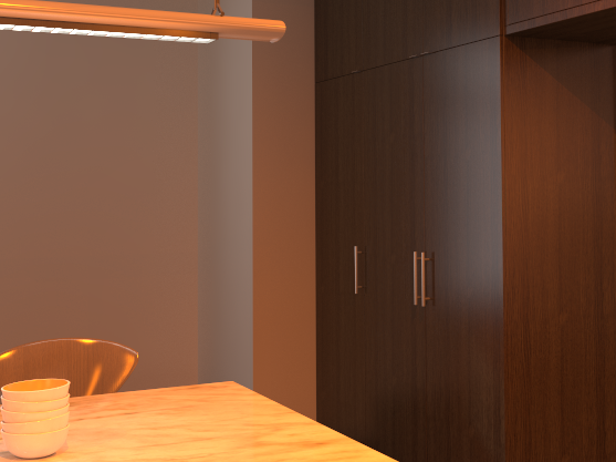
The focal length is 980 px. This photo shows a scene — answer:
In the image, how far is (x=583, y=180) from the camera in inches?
167

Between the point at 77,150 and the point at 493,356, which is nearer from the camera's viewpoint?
the point at 493,356

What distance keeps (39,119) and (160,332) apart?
1573 millimetres

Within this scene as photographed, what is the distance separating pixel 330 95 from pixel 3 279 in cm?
233

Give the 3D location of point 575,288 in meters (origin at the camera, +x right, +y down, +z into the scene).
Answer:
(1.17, 0.25, 4.23)

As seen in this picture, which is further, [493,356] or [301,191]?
[301,191]

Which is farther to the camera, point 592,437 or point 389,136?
point 389,136

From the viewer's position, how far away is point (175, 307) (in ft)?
21.7

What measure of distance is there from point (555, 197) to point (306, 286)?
203 centimetres

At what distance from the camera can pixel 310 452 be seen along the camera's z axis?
2.15m

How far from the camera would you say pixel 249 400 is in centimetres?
271

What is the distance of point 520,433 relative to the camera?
4.13 meters

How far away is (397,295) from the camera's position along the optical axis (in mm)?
4922

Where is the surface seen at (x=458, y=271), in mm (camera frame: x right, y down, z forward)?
(676, 184, 4394)

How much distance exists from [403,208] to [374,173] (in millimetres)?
356

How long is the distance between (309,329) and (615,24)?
278 cm

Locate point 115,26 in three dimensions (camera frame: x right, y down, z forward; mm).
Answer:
(-424, -452, 2182)

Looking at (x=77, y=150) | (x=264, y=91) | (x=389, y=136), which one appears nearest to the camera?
(x=389, y=136)

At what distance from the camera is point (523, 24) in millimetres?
3909

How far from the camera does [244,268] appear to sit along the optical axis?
19.1ft

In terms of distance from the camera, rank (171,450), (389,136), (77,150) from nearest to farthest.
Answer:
1. (171,450)
2. (389,136)
3. (77,150)

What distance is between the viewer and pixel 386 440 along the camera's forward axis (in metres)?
5.07

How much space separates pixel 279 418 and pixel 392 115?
2.71 meters
